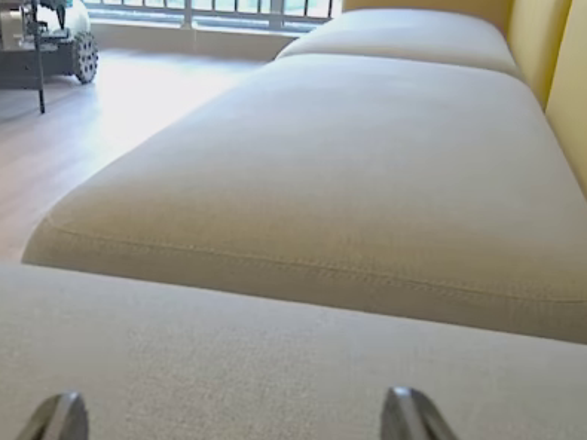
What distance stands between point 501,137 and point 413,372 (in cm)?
62.4

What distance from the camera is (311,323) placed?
43.4cm

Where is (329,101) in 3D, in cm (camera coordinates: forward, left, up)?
(107.3, -5.0, 16.5)

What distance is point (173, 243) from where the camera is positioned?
64.2 centimetres

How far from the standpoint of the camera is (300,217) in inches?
26.02

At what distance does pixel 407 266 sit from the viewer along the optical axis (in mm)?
617

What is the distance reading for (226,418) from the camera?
0.33 m

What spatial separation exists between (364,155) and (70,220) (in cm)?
33.6

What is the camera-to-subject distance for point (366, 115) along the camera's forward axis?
101.3 cm

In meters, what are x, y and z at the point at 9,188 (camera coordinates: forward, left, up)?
(1.730, 0.680, 0.077)

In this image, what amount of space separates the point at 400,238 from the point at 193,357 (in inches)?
11.74

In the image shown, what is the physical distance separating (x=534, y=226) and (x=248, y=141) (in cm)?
34.1

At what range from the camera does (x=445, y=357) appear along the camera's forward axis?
1.316 ft

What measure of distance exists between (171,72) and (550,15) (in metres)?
1.93

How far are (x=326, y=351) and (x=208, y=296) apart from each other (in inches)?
3.73

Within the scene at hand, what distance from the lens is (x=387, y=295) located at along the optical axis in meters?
0.61

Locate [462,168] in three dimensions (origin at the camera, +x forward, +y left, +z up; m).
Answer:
(0.815, -0.180, 0.052)

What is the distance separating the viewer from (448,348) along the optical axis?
41.2cm
